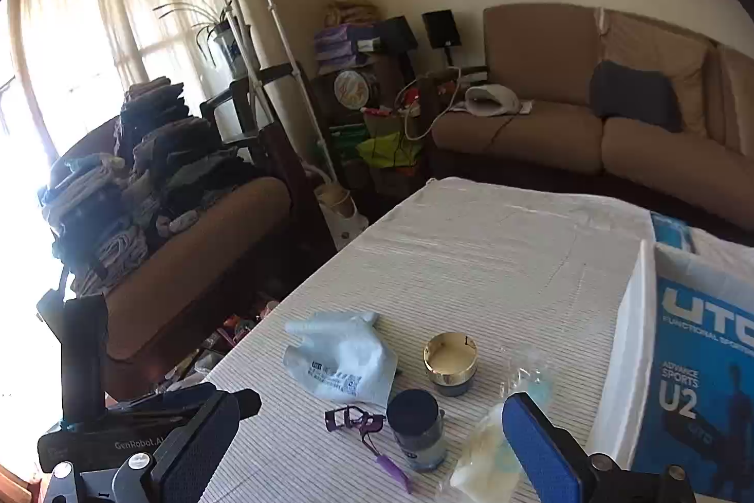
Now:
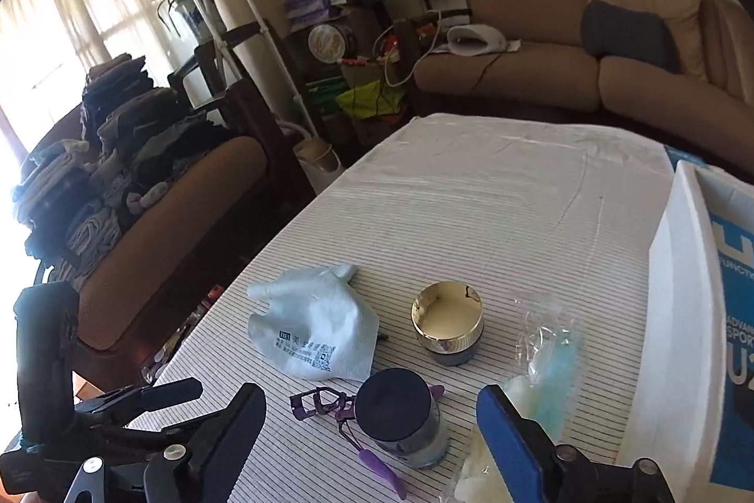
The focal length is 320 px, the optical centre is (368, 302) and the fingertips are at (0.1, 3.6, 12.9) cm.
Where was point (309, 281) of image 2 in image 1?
[340, 323]
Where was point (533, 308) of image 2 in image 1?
[515, 355]
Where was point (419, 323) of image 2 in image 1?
[428, 362]
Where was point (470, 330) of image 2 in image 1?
[466, 369]
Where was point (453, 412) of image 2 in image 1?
[449, 430]
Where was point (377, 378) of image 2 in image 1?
[400, 396]
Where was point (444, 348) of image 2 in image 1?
[446, 382]
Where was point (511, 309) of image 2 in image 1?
[499, 356]
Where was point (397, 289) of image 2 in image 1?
[411, 335]
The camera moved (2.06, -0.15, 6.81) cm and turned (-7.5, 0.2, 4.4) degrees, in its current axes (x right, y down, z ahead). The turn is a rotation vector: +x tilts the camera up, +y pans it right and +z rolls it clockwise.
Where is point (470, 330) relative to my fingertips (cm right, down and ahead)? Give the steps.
Match in image 1: (466, 369)
Lens distortion: too large to triangulate
Estimated depth ~ 18.4 cm
Right of the camera ~ 6.1 cm
Down from the camera ~ 1.7 cm
From the fingertips = (right, down, depth) - fingertips = (6.1, 1.7, 18.4) - (0.1, 3.6, 12.9) = (6.0, -1.9, 5.5) cm
If I closed now, would that point be between the fingertips? no
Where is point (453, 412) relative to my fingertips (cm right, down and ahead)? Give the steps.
Match in image 1: (449, 430)
Lens distortion: too large to triangulate
Estimated depth ~ 19.6 cm
Right of the camera ~ 5.6 cm
Down from the camera ~ 7.2 cm
From the fingertips = (right, down, depth) - fingertips = (5.6, 7.2, 19.6) - (0.1, 3.6, 12.9) = (5.5, 3.6, 6.7) cm
If I closed now, would that point be between the fingertips? no
